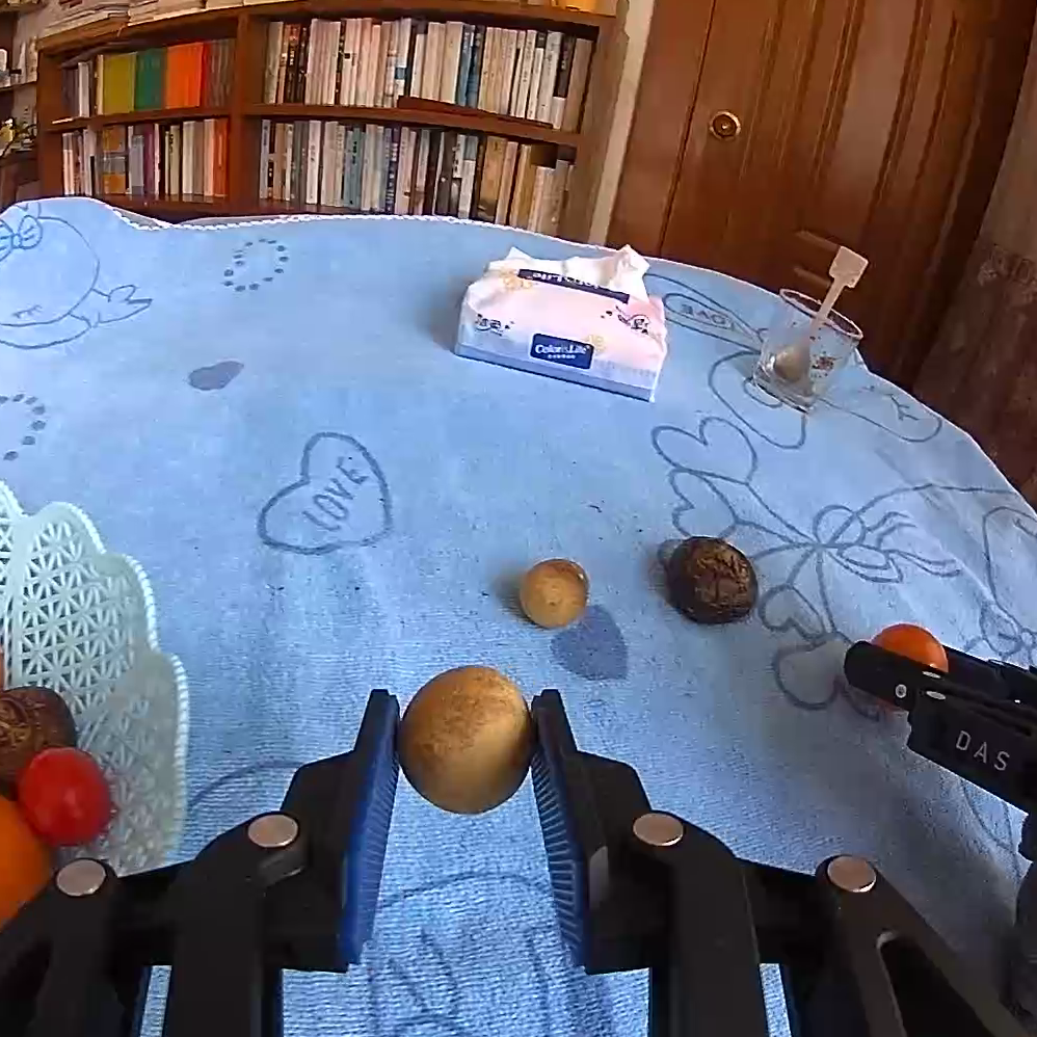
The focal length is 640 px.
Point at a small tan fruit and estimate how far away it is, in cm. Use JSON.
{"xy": [553, 590], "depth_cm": 23.1}
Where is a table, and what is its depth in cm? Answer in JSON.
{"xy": [426, 411], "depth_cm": 33.4}
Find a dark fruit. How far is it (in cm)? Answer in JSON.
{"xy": [712, 580], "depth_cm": 24.7}
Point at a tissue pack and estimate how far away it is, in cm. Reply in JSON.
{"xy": [566, 339], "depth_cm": 36.5}
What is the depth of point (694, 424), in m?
0.368
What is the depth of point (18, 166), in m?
1.333
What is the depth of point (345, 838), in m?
0.077
